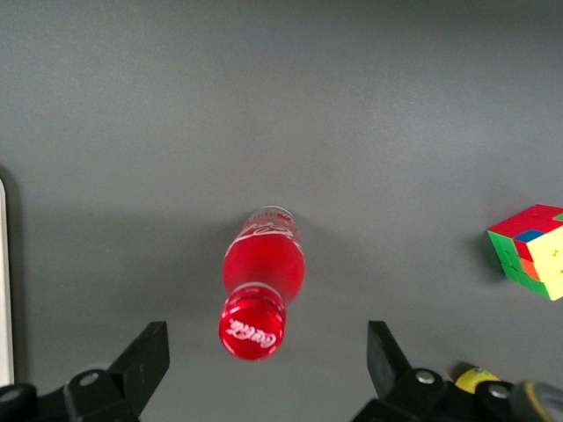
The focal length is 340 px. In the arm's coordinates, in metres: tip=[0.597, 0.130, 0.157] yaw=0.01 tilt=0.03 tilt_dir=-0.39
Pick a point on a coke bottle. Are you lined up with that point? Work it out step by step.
Coke bottle: at (261, 281)
Going straight down, the gripper lands at: (264, 327)
Offset right in the image ≈ -0.001 m
Offset up in the image ≈ 0.019 m
Image right, in the arm's axes = (cos(yaw), sin(yaw)) = (cos(0.01), sin(0.01)) = (1.000, 0.010)
Image up, in the arm's axes = (-sin(yaw), cos(yaw)) = (-0.010, 1.000)
Move = offset right × image right + offset up × image up = -0.001 × (1.000, 0.010) + 0.019 × (-0.010, 1.000) = (-0.001, 0.019) m
Target = tip + move = (0.597, 0.130) + (-0.001, 0.019) = (0.596, 0.149) m
Distance to move = √((-0.001)² + 0.019²) = 0.019 m
Lined up (within 0.02 m)? 0.019 < 0.02, so yes
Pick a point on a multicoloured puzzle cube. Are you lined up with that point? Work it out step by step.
Multicoloured puzzle cube: at (530, 251)
Going straight down, the gripper lands at: (264, 327)
Offset right in the image ≈ 0.216 m
Offset up in the image ≈ -0.002 m
Image right, in the arm's axes = (cos(yaw), sin(yaw)) = (cos(0.01), sin(0.01)) = (1.000, 0.010)
Image up, in the arm's axes = (-sin(yaw), cos(yaw)) = (-0.010, 1.000)
Move = offset right × image right + offset up × image up = 0.216 × (1.000, 0.010) + (-0.002) × (-0.010, 1.000) = (0.216, 0.000) m
Target = tip + move = (0.597, 0.130) + (0.216, 0.000) = (0.813, 0.130) m
Distance to move = √(0.216² + 0.000²) = 0.216 m
Lined up (within 0.02 m)? 0.216 ≥ 0.02, so no
